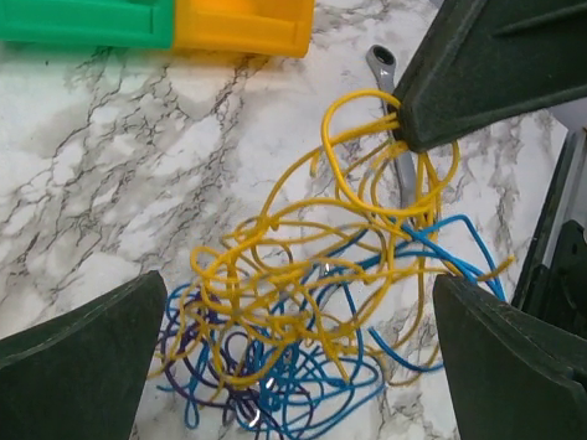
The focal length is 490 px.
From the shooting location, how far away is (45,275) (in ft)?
0.91

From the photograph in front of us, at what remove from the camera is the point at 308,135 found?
420 mm

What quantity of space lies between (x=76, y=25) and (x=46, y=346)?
29.7 centimetres

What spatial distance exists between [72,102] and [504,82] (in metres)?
0.30

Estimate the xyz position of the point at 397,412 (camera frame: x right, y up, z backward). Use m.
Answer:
(0.072, -0.133, -0.329)

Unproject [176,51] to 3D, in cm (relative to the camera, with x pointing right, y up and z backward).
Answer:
(-9.4, 13.7, -40.2)

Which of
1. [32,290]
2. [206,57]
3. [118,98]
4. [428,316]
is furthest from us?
[206,57]

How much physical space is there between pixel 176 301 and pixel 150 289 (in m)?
0.17

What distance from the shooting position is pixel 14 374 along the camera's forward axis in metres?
0.08

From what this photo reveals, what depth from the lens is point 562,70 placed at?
135 millimetres

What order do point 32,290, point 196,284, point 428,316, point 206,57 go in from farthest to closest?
1. point 206,57
2. point 428,316
3. point 196,284
4. point 32,290

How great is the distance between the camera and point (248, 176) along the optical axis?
372 mm

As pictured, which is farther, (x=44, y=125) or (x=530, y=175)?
(x=530, y=175)

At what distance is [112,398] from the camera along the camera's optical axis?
0.356 feet

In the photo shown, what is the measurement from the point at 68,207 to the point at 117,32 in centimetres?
12.8

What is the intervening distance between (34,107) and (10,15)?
55 millimetres

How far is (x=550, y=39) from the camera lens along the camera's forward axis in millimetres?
133

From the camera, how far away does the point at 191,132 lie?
1.213 feet

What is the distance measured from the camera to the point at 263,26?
398 millimetres

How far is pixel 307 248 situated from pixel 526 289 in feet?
0.76

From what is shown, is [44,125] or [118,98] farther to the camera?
[118,98]

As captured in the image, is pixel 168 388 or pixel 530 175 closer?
pixel 168 388

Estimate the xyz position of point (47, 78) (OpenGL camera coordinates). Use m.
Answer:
(-0.167, 0.096, -0.340)
